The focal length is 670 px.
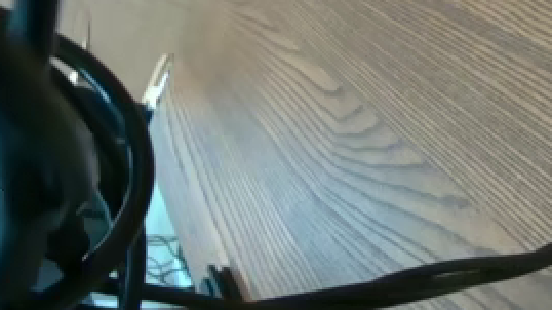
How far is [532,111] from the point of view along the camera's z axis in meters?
0.329

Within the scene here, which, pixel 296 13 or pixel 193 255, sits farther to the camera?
pixel 193 255

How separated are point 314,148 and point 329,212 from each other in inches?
2.48

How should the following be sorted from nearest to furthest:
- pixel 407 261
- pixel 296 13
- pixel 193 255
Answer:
pixel 407 261 < pixel 296 13 < pixel 193 255

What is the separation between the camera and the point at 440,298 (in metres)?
0.363

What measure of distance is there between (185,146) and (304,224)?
1.102 feet

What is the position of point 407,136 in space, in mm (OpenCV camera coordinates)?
(86, -12, 424)

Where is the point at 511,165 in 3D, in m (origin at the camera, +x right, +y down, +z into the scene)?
(0.123, 0.006, 0.334)

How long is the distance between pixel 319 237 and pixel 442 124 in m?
0.147

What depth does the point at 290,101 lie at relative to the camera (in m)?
0.593

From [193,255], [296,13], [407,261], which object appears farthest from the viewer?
[193,255]

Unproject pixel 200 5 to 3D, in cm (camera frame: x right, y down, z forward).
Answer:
(-9.7, -20.0, 91.0)

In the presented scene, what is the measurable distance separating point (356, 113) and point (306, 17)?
151 mm

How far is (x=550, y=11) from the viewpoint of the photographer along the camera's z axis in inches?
13.08

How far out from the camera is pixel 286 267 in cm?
53.3

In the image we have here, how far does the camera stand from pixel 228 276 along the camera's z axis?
62.0 centimetres

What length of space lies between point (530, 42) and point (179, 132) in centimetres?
58.0

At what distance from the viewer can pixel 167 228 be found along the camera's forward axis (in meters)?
0.817

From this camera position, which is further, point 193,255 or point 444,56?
point 193,255

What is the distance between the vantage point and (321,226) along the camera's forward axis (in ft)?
1.633

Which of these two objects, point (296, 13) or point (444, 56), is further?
point (296, 13)

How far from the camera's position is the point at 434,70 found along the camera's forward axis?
0.414 meters

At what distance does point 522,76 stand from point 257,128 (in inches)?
13.33
